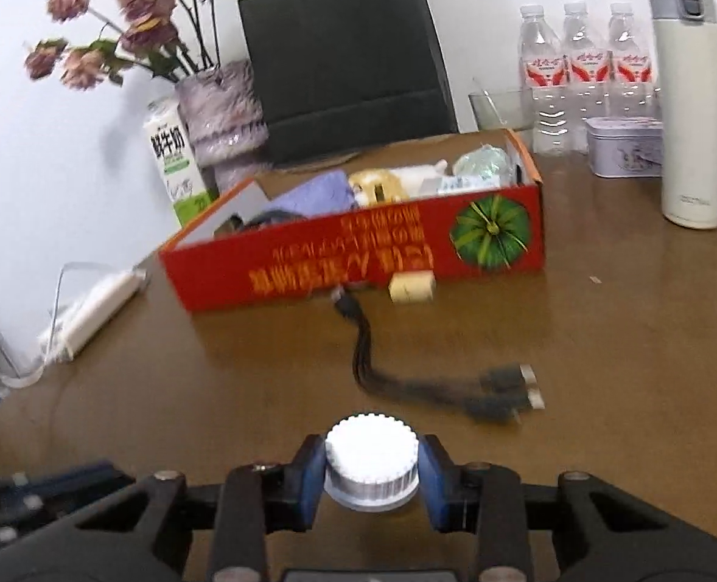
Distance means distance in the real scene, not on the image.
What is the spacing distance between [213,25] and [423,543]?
2.173 ft

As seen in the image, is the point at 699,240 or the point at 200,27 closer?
the point at 699,240

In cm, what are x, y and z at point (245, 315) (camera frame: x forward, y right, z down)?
(38.1, -9.7, 2.0)

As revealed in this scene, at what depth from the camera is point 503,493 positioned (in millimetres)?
79

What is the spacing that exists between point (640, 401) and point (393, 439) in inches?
5.86

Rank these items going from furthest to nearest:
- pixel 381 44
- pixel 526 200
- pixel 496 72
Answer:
pixel 496 72, pixel 381 44, pixel 526 200

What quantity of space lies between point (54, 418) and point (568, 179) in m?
0.592

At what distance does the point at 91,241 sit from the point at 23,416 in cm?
73.5

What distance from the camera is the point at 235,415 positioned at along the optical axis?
267mm

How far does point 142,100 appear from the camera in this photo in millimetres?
746

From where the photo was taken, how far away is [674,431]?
0.168m

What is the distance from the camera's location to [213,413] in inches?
10.82

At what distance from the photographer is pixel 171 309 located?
442 millimetres

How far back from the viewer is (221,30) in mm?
627

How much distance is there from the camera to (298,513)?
0.286 feet

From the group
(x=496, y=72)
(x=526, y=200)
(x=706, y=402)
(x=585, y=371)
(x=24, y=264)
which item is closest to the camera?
(x=706, y=402)

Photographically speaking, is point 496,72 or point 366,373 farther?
point 496,72

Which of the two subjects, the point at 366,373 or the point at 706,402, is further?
the point at 366,373

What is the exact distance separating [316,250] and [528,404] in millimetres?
199

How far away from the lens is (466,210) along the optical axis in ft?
0.997

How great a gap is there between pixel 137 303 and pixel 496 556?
0.519m

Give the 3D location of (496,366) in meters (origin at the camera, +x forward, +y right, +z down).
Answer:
(0.246, 0.078, 0.042)

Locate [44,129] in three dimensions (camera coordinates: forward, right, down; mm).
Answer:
(833, -738, -401)
